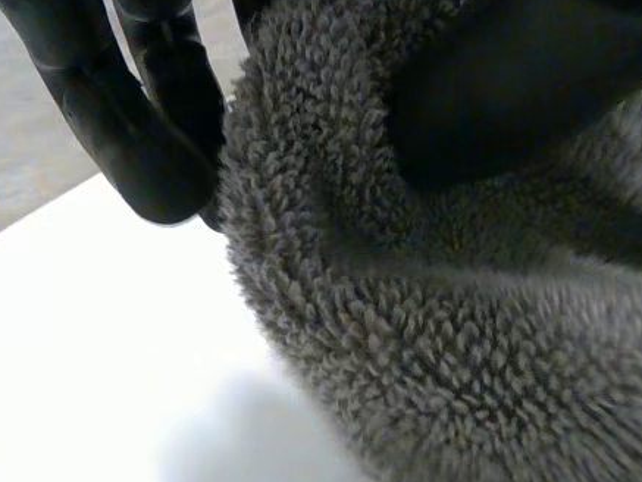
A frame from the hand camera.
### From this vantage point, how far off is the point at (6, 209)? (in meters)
The camera is 0.520 m from the point at (6, 209).

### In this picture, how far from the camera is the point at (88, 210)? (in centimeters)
Roughly 46.8 cm from the viewpoint.

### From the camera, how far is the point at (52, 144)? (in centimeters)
Looks like 52.9 cm.

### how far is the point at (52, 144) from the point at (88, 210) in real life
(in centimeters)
~10.5 cm

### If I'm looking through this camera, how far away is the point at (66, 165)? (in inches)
Close to 21.3 in.

